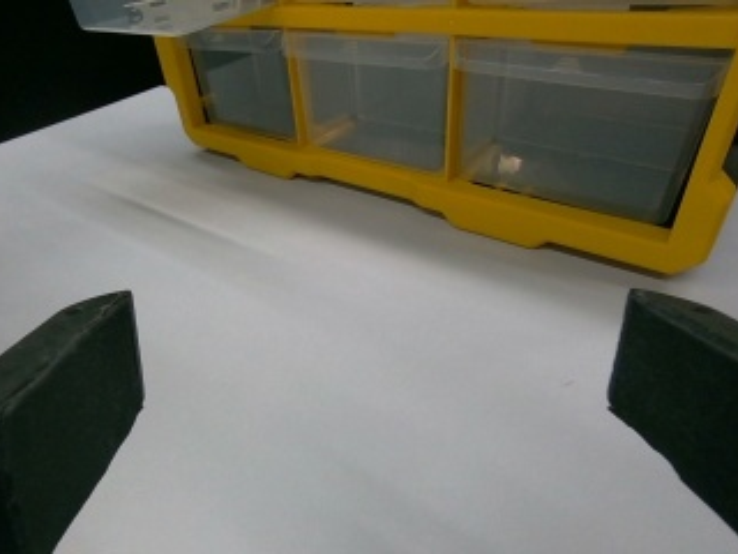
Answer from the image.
Measured from the camera, the closer of point (400, 490) and point (642, 185) is point (400, 490).
From the lens, point (17, 412) is about 6 centimeters away.
Along the camera's viewing axis, point (317, 326) is 25 centimeters out.
A straight line from point (317, 326) to point (102, 225) would be 20 centimeters long.
The z-distance from the camera to point (374, 174) is 33 centimeters.
Of point (243, 391) and point (102, 225), the one nearer the lens is point (243, 391).
The distance from point (243, 391) to point (642, 185) is 21 centimeters.
The distance of point (17, 412) from point (400, 490) is about 14 centimeters.
